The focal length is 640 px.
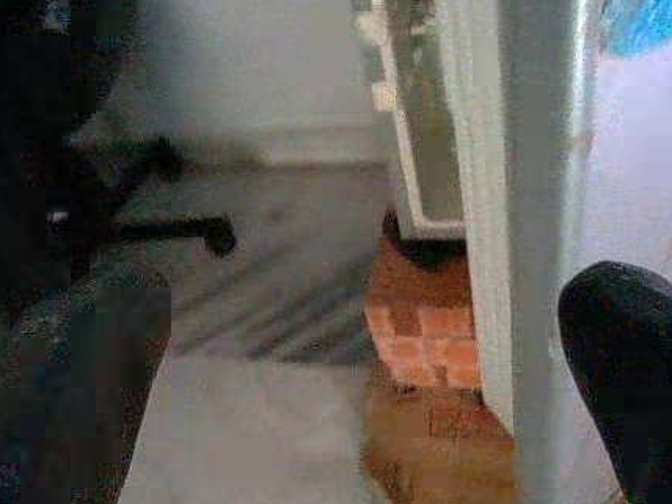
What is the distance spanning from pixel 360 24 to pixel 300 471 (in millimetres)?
598

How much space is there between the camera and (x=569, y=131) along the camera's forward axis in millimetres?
225

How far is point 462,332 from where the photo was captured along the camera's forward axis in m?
0.817

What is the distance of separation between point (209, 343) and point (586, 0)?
3.146 ft

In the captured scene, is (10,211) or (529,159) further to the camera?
(10,211)

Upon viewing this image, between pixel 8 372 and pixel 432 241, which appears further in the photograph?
pixel 432 241

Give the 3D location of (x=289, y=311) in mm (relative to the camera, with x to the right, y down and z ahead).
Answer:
(-79, 102, 1087)

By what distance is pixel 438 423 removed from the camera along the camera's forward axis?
88.8cm

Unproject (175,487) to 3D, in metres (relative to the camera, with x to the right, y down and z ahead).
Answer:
(-0.234, 0.341, 0.919)

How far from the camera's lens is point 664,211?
0.303m

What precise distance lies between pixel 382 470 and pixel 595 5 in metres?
0.760

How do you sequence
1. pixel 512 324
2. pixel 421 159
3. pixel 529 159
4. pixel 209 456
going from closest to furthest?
pixel 529 159
pixel 512 324
pixel 421 159
pixel 209 456

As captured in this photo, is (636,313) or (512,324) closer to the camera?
(636,313)

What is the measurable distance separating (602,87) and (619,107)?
0.67 inches

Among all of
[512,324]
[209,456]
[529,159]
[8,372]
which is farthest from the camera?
[209,456]

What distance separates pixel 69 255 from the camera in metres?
0.879

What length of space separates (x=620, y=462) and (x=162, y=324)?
69 mm

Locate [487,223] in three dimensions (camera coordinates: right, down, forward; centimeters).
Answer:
(9.2, -1.7, 39.4)

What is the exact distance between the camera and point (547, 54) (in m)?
0.212

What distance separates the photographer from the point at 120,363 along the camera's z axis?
0.080 meters

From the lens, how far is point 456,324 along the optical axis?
2.652 ft

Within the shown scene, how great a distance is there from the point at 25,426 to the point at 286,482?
881 mm

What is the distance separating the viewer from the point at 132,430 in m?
0.087
